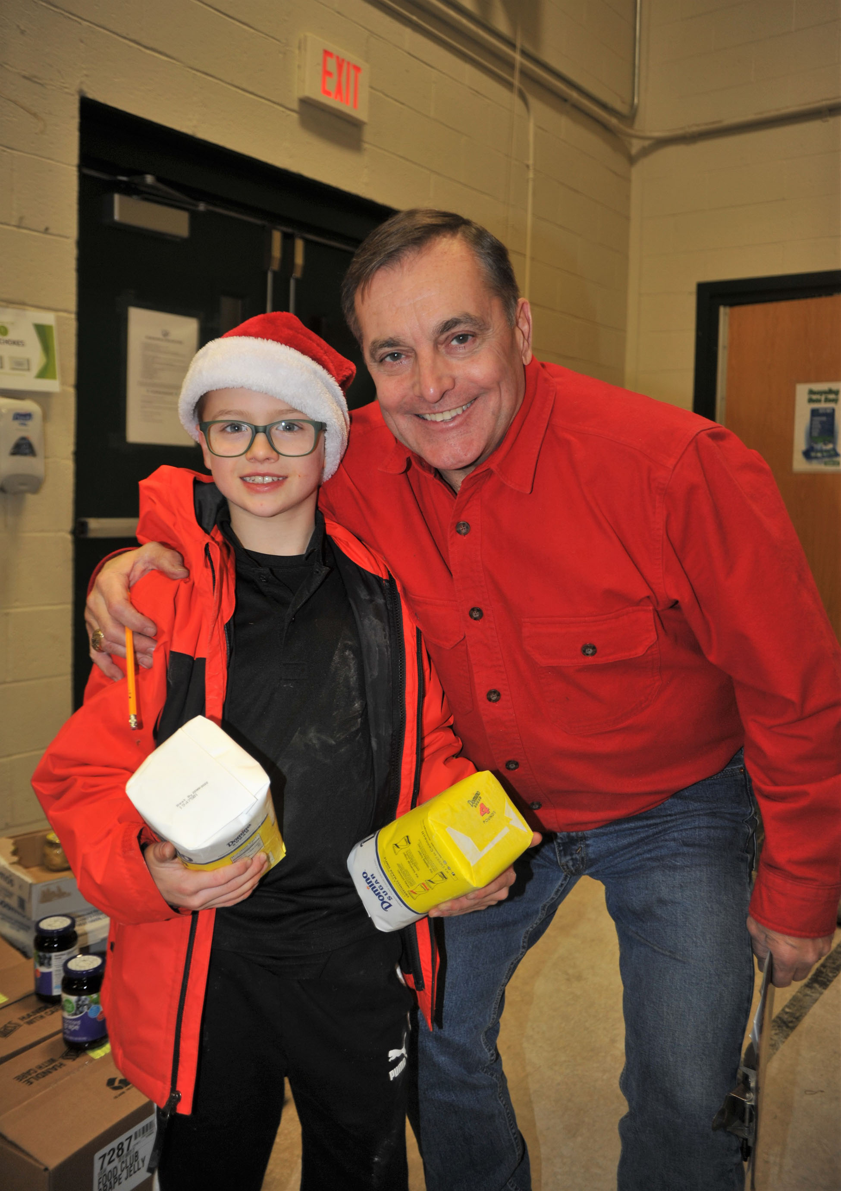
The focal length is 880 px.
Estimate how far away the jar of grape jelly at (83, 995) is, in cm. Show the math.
Edge pixels: (80, 954), (83, 1046)
Actual span ≈ 17.0 cm
Span in pixels = sqrt((83 - 80)^2 + (1046 - 954)^2) = 92 px
Depth = focal length * actual span / span in pixels = 880 * 17.0 / 92 = 162.6 cm
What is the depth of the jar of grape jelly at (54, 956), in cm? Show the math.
Edge pixels: (55, 915), (55, 1002)
Actual span ≈ 17.2 cm
Span in pixels = 1002 - 915 = 87 px
Depth = focal length * actual span / span in pixels = 880 * 17.2 / 87 = 174.0 cm
